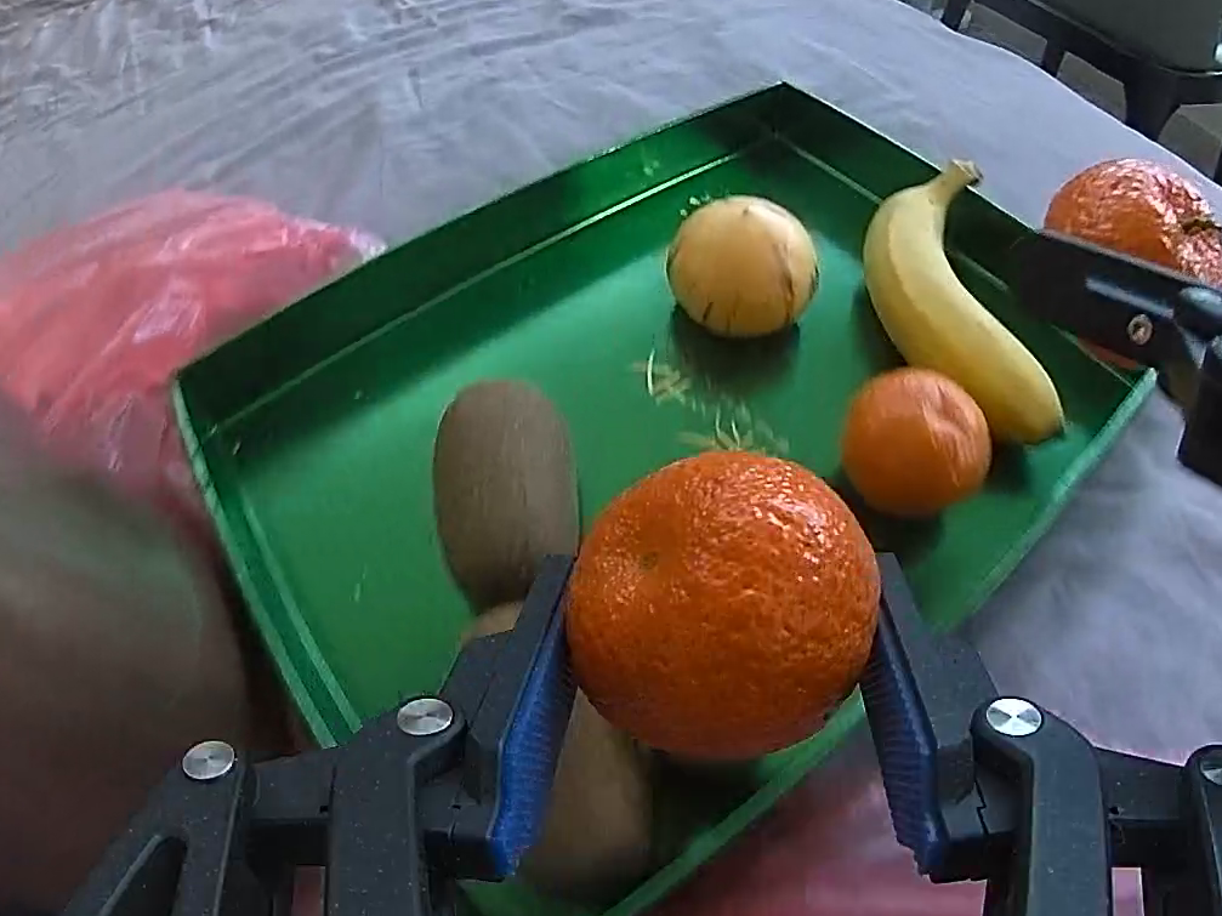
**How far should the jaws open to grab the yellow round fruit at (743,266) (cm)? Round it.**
About 5 centimetres.

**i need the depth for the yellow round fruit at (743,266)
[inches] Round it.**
About 10 inches.

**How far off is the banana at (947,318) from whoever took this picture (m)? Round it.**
About 0.24 metres.

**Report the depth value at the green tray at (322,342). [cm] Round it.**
About 24 centimetres.

